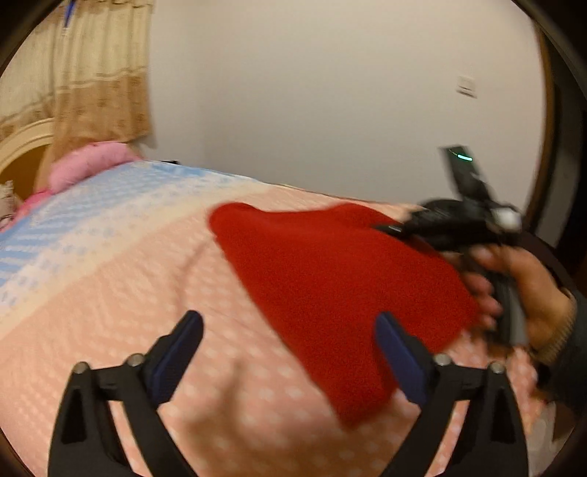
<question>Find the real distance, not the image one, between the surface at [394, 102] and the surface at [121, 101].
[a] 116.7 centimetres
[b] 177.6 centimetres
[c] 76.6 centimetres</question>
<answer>[b]</answer>
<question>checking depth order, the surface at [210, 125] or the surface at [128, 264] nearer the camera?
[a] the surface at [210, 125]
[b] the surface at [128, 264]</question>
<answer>[b]</answer>
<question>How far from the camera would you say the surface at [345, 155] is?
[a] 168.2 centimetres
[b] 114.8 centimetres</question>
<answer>[b]</answer>
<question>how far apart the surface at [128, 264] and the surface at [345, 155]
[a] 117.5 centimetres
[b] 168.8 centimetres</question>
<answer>[a]</answer>
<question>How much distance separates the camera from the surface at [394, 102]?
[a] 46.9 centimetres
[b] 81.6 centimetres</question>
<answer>[b]</answer>
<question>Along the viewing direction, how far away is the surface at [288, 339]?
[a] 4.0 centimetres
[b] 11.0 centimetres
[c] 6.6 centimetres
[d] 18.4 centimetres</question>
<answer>[d]</answer>
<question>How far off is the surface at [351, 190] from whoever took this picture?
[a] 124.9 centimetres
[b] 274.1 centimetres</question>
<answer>[a]</answer>
